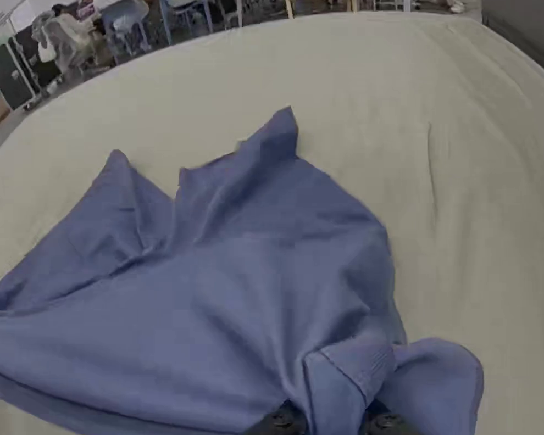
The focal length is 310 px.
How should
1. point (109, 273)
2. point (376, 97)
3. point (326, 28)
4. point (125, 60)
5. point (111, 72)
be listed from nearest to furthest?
point (109, 273), point (376, 97), point (326, 28), point (111, 72), point (125, 60)

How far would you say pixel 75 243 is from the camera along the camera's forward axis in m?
0.36

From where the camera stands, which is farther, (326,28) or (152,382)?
(326,28)

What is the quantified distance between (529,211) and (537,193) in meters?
0.04

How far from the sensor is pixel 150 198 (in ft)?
1.28

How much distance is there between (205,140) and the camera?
18.15 inches

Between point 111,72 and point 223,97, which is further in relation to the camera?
point 111,72

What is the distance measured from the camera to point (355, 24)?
30.08 inches

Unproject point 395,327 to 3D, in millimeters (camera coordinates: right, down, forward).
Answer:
(91, 81, 210)

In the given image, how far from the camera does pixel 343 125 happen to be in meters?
0.41

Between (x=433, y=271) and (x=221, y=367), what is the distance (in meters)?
0.19

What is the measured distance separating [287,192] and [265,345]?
140 millimetres

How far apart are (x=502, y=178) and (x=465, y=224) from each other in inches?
3.76

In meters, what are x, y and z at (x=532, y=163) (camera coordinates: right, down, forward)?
(0.316, -0.084, 0.296)

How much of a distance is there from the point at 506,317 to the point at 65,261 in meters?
0.45

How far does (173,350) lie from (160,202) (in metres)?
0.23

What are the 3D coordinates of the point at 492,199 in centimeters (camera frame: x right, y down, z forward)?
(22.8, -2.8, 27.4)

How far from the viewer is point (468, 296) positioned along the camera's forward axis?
0.705 ft

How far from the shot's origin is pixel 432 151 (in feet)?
1.12

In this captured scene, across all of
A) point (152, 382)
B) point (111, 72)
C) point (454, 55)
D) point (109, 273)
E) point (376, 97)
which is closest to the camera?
point (152, 382)

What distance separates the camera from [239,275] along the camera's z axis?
19.7 centimetres

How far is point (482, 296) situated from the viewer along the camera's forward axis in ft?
0.69

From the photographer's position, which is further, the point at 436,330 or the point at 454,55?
the point at 454,55
